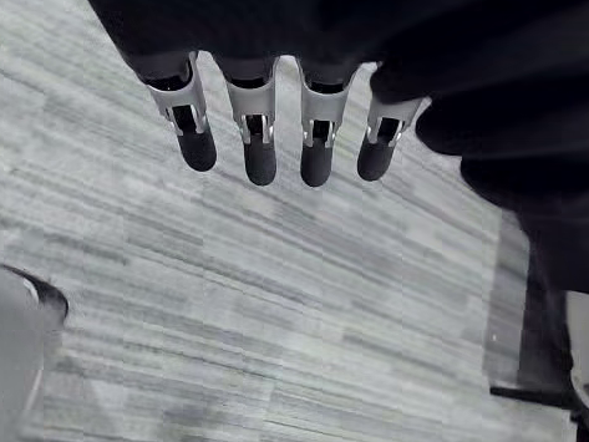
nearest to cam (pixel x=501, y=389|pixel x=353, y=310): Pixel x=353, y=310
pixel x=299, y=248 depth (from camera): 67 cm
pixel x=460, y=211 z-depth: 86 cm
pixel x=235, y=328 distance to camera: 59 cm
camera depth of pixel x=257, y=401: 58 cm
